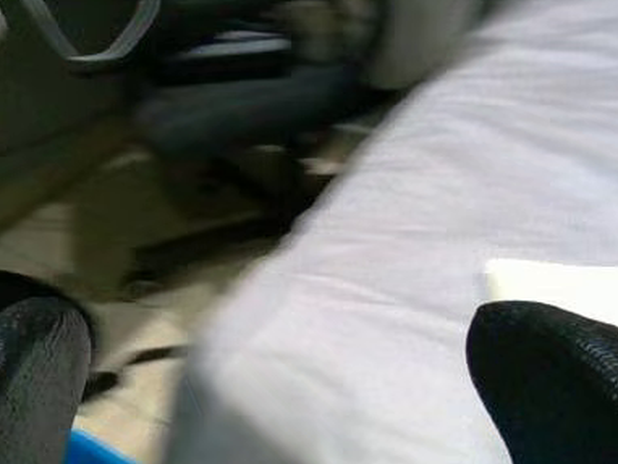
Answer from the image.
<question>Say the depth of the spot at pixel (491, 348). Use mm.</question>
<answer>102 mm</answer>
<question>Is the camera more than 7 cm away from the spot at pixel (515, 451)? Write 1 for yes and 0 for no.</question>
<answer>1</answer>
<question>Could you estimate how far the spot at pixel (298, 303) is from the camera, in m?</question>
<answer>0.509 m</answer>
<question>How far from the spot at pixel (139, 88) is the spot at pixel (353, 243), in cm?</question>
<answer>53.1 cm</answer>
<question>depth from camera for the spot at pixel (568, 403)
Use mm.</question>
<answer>80 mm</answer>
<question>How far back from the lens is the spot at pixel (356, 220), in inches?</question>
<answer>23.7 in</answer>
